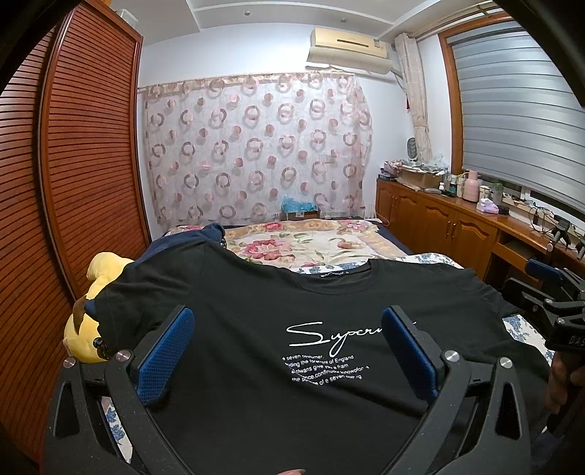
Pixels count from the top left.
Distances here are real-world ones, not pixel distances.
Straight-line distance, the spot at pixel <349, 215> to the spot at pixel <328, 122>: 0.95 metres.
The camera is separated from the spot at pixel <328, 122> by 1.88 metres.
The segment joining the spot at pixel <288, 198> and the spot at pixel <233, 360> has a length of 1.99 metres.
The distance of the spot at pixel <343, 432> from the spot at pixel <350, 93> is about 2.40 metres.
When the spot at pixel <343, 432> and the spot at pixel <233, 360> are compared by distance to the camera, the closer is the spot at pixel <343, 432>.
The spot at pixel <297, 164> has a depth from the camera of 2.01 metres.
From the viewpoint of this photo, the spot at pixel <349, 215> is 2.24 metres away.
